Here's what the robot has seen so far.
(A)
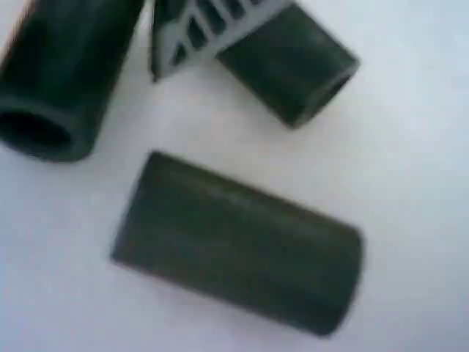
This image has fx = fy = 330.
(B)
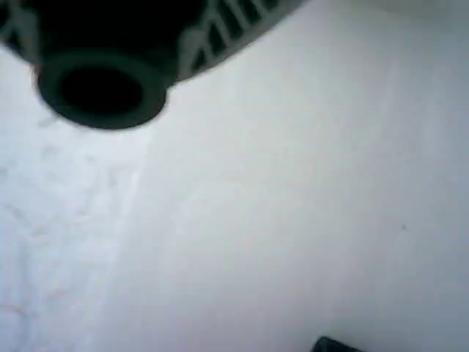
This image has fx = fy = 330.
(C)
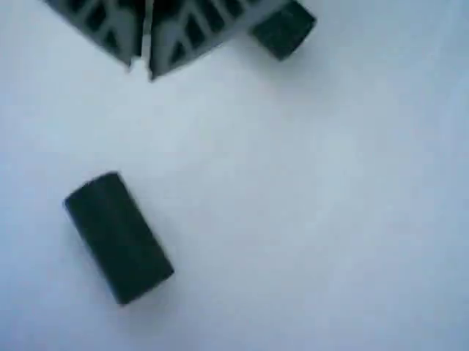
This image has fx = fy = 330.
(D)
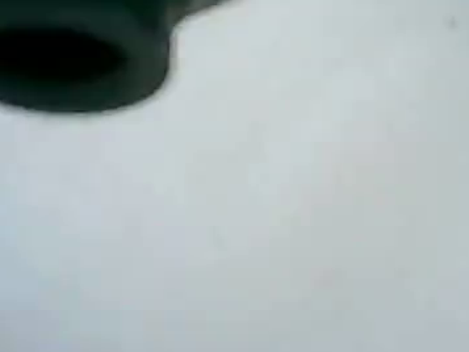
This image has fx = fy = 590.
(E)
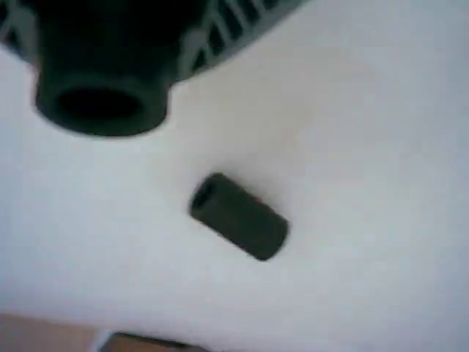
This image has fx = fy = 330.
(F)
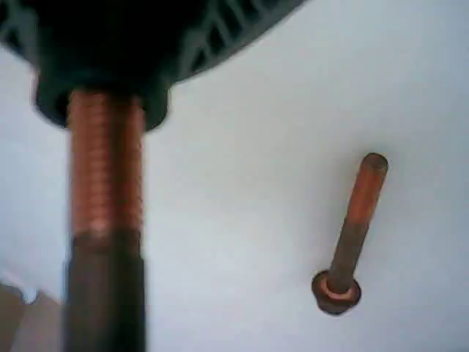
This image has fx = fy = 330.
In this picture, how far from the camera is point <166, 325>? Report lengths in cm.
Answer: 23 cm, roughly.
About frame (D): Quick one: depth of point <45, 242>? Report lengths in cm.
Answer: About 22 cm from the camera.
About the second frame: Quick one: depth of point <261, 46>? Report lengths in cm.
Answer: Close to 24 cm.
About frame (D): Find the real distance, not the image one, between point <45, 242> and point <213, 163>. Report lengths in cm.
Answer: 7 cm
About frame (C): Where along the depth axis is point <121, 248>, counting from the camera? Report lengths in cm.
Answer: It's about 22 cm away.
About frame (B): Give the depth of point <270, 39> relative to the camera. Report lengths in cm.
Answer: About 24 cm from the camera.
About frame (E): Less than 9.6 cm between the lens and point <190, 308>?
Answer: no
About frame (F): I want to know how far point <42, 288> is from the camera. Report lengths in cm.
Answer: 23 cm or so.
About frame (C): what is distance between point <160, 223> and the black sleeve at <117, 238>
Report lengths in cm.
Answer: It comes to 4 cm.
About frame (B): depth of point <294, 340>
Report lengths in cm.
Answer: Close to 27 cm.
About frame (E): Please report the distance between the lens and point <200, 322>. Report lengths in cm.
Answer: It's 21 cm away.
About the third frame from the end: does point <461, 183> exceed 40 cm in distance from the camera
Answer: no
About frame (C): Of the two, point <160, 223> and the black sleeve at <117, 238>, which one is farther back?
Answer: That's point <160, 223>.
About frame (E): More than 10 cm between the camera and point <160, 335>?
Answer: yes
